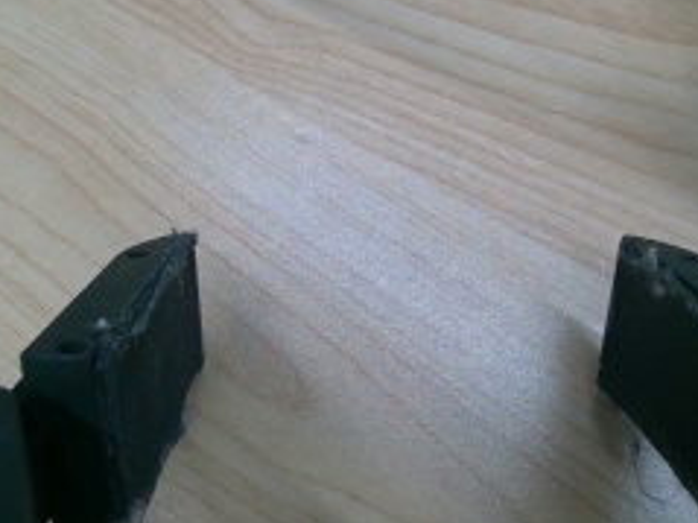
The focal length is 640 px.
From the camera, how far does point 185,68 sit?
0.443ft

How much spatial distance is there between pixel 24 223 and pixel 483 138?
3.50 inches

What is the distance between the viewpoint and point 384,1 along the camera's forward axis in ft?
0.48

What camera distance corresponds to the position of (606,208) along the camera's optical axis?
11.9 cm

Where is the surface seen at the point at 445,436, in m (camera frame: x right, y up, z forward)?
(0.015, -0.027, 0.099)

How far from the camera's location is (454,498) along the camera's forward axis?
0.10 metres

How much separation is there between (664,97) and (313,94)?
0.240ft

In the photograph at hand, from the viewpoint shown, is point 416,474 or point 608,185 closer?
point 416,474

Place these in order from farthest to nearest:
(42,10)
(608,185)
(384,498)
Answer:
(42,10), (608,185), (384,498)

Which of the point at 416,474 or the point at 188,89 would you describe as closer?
the point at 416,474

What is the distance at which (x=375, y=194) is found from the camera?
120mm

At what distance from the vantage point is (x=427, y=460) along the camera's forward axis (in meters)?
0.10

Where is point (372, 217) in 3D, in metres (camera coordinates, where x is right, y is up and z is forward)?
(0.004, 0.008, 0.118)

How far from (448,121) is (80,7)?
0.289 feet

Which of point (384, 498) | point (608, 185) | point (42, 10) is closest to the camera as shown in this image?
point (384, 498)

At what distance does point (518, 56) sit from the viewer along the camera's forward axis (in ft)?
0.45

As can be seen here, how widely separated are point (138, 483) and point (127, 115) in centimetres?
8.3

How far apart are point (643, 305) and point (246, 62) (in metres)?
0.09

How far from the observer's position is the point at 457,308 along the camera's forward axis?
0.358ft

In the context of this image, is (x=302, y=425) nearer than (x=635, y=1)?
Yes

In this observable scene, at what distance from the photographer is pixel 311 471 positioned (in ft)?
0.32

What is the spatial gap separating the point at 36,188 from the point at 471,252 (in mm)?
83

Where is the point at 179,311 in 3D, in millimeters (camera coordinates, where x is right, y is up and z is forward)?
(-22, -6, 83)
